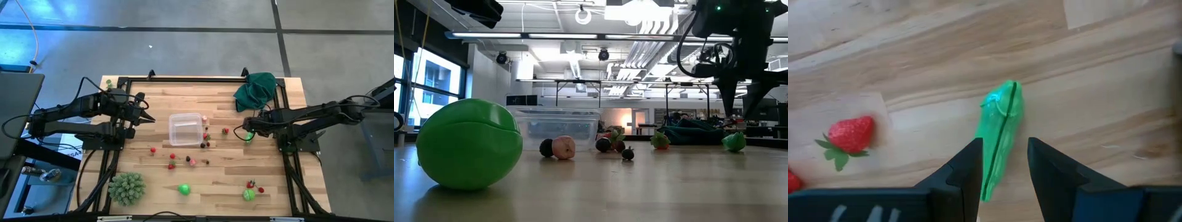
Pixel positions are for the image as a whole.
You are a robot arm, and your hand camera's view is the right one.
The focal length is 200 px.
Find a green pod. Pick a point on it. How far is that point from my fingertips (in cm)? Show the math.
Where the fingertips would meet: pixel (1008, 145), depth: about 10.9 cm
Green pod: pixel (1000, 135), depth: about 15.1 cm
Forward = object depth - fingertip depth = 15.1 - 10.9 = 4.2 cm
Right of the fingertips: about -0.2 cm
Down from the fingertips: about 0.0 cm
Total distance = sqrt(forward^2 + right^2 + down^2) = sqrt(4.2^2 + (-0.2)^2 + 0.0^2) = 4.2 cm
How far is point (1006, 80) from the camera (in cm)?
16.3
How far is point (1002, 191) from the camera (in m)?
0.18
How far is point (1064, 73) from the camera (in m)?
0.15
